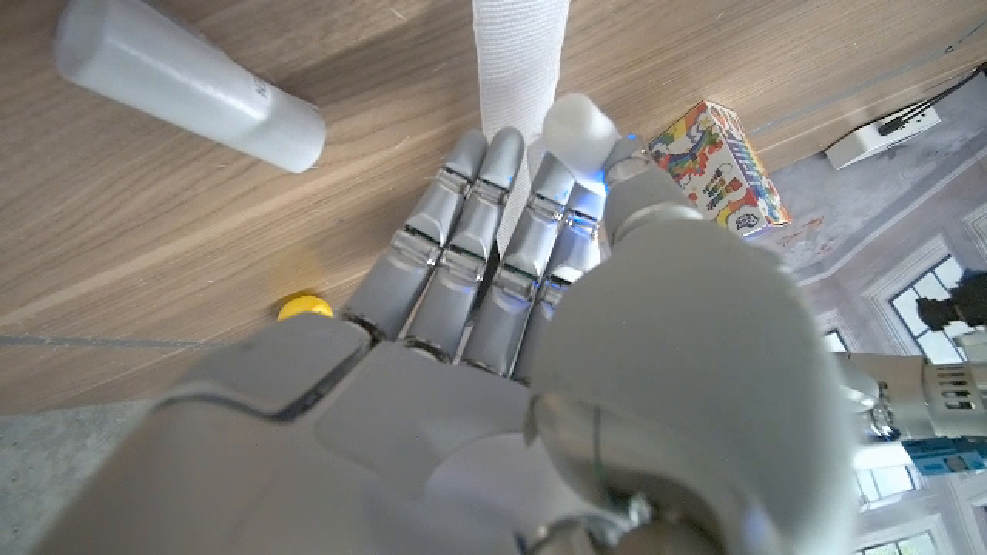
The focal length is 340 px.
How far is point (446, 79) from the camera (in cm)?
19.6
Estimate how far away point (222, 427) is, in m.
0.051
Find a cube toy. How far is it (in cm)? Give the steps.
Location: (713, 162)
Endpoints: (680, 119), (769, 227)
Apparent span = √((769 − 680)² + (227 − 119)²) = 140 px
Actual span ≈ 12.7 cm
Distance from the camera = focal length × actual span / apparent span = 340 × 12.7 / 140 = 30.8 cm
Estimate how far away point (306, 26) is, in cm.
14.5
